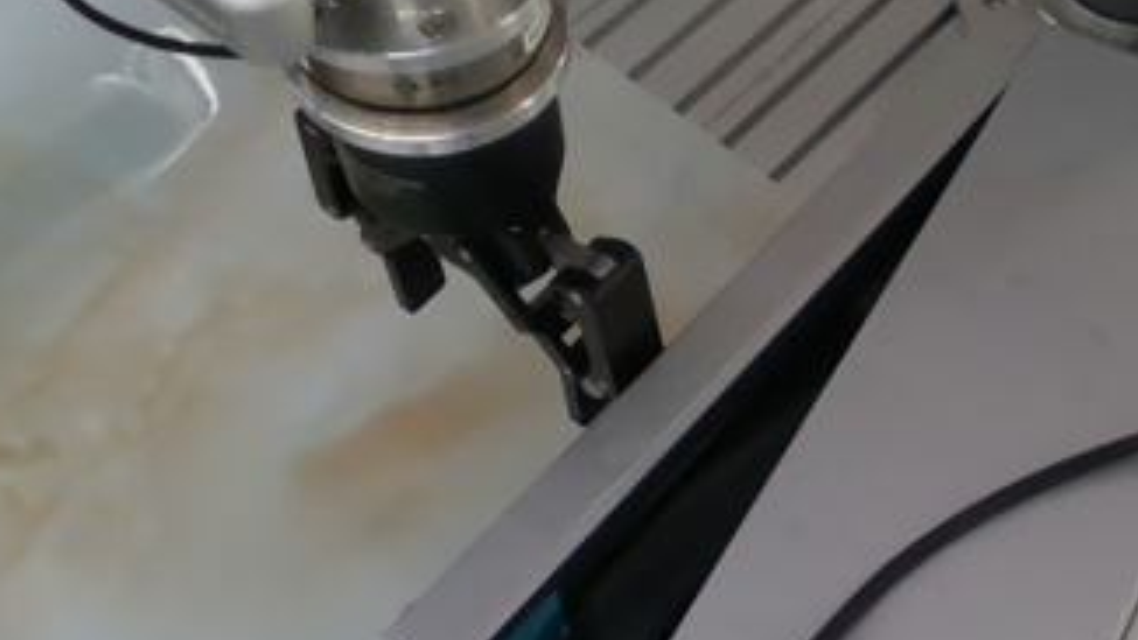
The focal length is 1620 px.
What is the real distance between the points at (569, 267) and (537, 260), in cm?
1.2
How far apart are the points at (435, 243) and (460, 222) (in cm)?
6.5
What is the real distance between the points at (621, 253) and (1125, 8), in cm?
55.1
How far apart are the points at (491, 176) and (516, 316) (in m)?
0.070
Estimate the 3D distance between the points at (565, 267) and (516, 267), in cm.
2.0
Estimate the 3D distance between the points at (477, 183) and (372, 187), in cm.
3.5
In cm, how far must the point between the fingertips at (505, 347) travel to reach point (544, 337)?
6.9
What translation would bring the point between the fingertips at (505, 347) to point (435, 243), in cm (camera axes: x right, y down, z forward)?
-1.4, -3.2, -6.1
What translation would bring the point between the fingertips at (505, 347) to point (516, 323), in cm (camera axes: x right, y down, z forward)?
1.7, -0.2, -7.0
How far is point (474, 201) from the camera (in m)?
0.521
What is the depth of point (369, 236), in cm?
61.9
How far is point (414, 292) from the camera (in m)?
0.653
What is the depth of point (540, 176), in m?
0.535
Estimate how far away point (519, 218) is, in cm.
53.8
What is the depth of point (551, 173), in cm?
54.0
